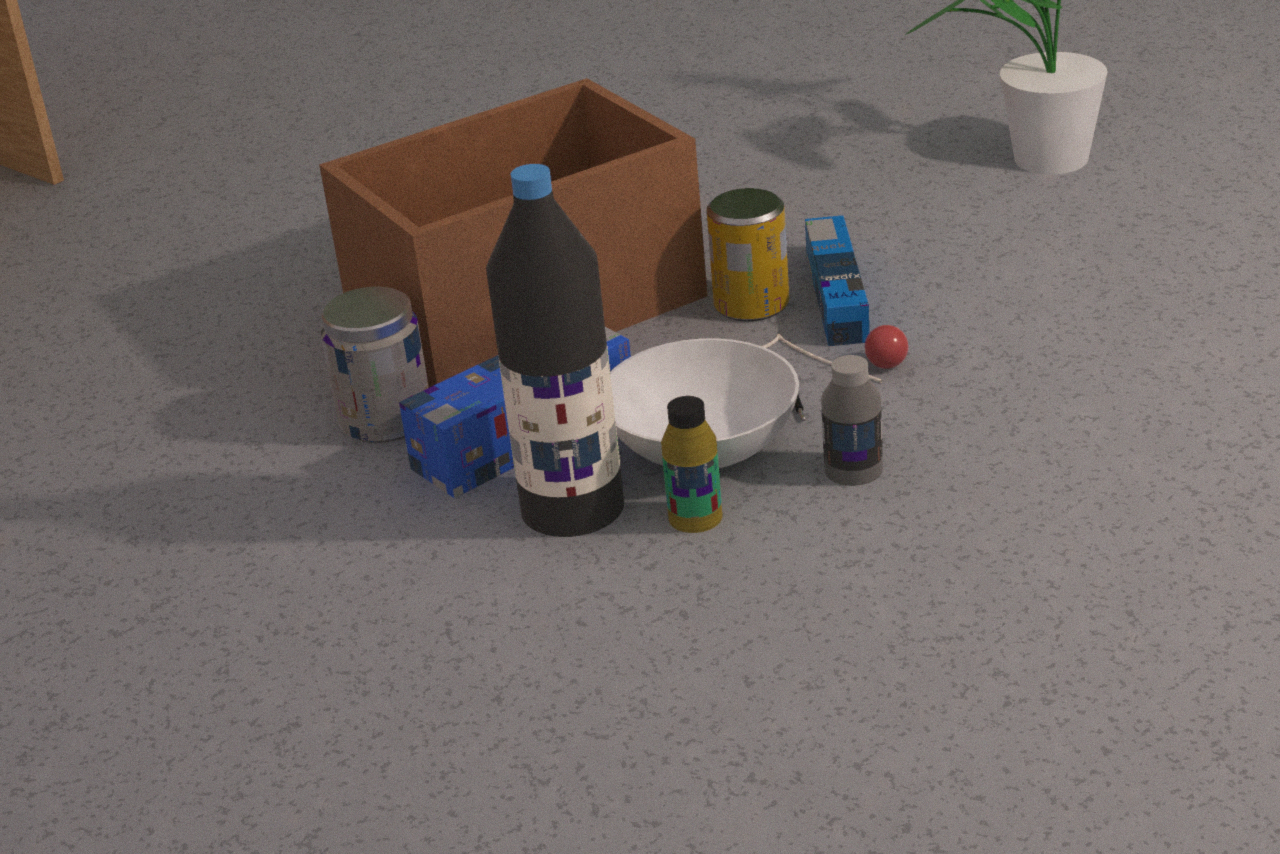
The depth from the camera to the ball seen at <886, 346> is 1.85 metres.
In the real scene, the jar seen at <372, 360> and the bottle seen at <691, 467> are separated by 0.32 metres, point to point.
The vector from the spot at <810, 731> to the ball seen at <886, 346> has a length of 0.50 metres.
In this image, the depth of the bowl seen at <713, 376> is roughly 1.84 metres.
